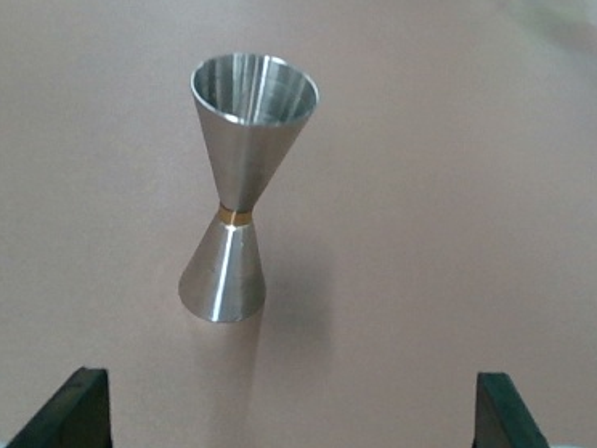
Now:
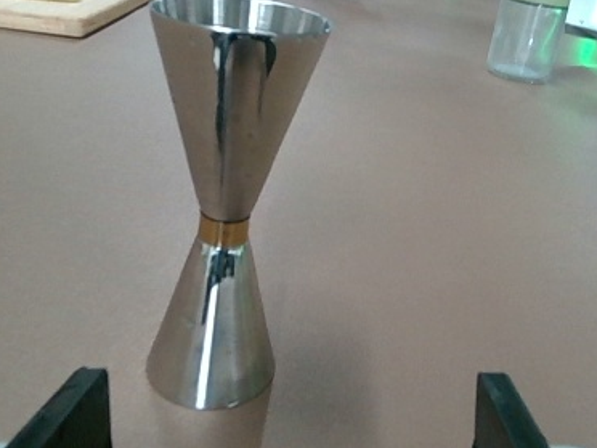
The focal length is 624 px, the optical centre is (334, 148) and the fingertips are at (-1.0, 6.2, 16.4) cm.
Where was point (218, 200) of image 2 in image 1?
[233, 200]
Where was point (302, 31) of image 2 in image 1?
[296, 109]
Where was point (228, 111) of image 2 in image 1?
[243, 161]
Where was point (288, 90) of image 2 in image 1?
[284, 143]
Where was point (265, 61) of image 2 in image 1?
[270, 135]
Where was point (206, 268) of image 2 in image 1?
[222, 238]
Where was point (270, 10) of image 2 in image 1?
[275, 72]
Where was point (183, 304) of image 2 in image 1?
[205, 257]
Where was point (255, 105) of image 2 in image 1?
[262, 157]
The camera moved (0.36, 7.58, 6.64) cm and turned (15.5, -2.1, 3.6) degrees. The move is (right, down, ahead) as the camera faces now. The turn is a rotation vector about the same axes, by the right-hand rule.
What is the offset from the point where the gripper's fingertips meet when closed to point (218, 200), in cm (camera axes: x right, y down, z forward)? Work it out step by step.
Same point in image 1: (233, 200)
Lens distortion: small
Without the rotation = (233, 200) rotated by (-15.5, 2.1, -3.6) degrees = (260, 384)
Parallax in y = 384 - 200 = 184 px
Pixels from centre = 384 - 148 = 236 px
Depth = (focal length · move down - pixels from centre · move ahead) / parallax = (624 · 7.58 - 236 · 6.64) / 184 = (4729.92 - 1567.04) / 184 = 3162.88 / 184 = 17.2 cm
Right of the camera = (x - centre x) · depth / focal length = (218 - 334) · 17.2 / 624 = -3.2 cm
Down from the camera = (y - centre y) · depth / focal length = (200 - 148) · 17.2 / 624 = 1.4 cm
From the fingertips = (right, down, depth) - fingertips = (-3.2, 1.4, 17.2) - (-1.0, 6.2, 16.4) = (-2.2, -4.8, 0.8) cm
Between the fingers? no
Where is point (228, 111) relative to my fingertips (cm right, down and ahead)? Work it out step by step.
Same point in image 1: (243, 161)
Lens distortion: small
Without the rotation = (243, 161) rotated by (-15.5, 2.1, -3.6) degrees = (269, 340)
Parallax in y = 340 - 111 = 229 px
Pixels from centre = 340 - 148 = 192 px
Depth = (focal length · move down - pixels from centre · move ahead) / parallax = (624 · 7.58 - 192 · 6.64) / 229 = (4729.92 - 1274.88) / 229 = 3455.04 / 229 = 15.1 cm
Right of the camera = (x - centre x) · depth / focal length = (228 - 334) · 15.1 / 624 = -2.6 cm
Down from the camera = (y - centre y) · depth / focal length = (111 - 148) · 15.1 / 624 = -0.9 cm
From the fingertips = (right, down, depth) - fingertips = (-2.6, -0.9, 15.1) - (-1.0, 6.2, 16.4) = (-1.6, -7.1, -1.3) cm
Between the fingers? no
